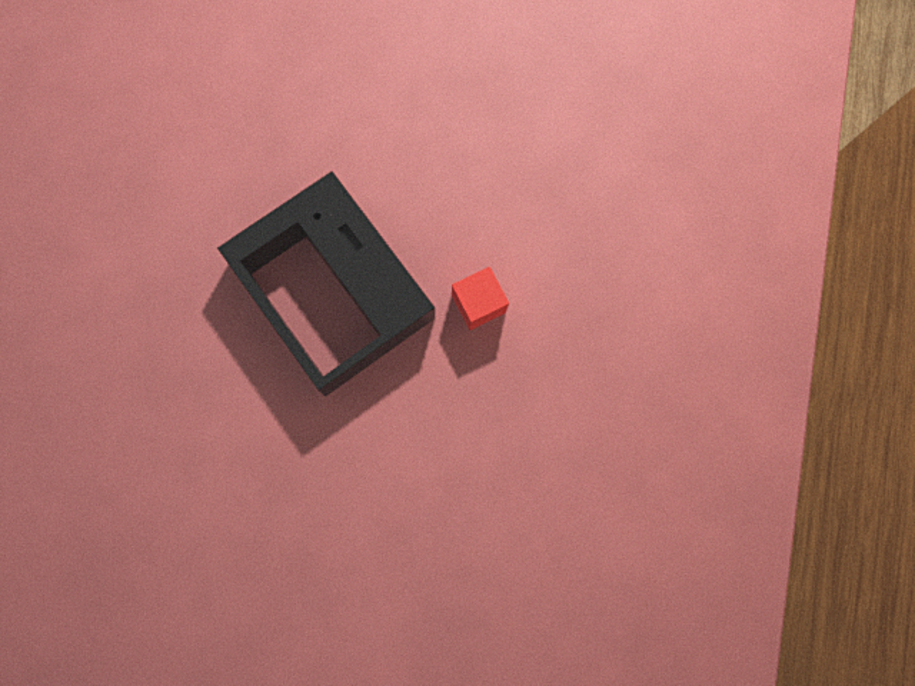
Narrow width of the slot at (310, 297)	48 millimeters
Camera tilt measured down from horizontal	79°
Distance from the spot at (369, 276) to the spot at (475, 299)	74 millimeters
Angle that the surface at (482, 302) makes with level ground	0°
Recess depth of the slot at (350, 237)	5 millimeters
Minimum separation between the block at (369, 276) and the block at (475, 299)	18 millimeters
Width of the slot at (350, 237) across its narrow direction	7 millimeters
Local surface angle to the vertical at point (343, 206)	90°
